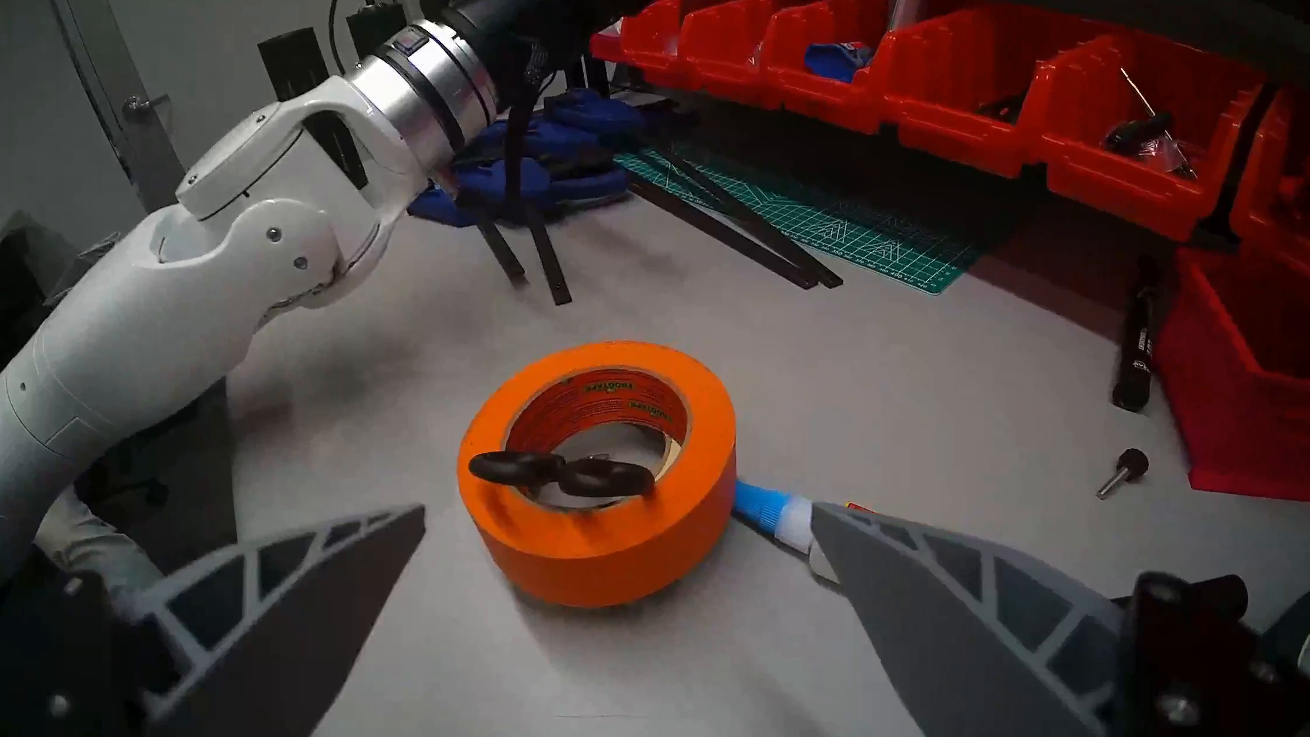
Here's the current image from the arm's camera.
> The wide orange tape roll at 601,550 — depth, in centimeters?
19.1 centimeters
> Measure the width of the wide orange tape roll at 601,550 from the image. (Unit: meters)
0.109 meters
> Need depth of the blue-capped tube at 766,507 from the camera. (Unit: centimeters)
24.5 centimeters
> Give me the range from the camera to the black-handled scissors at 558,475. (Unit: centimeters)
19.5 centimeters
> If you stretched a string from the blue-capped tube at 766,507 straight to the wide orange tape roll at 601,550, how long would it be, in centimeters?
8.9 centimeters
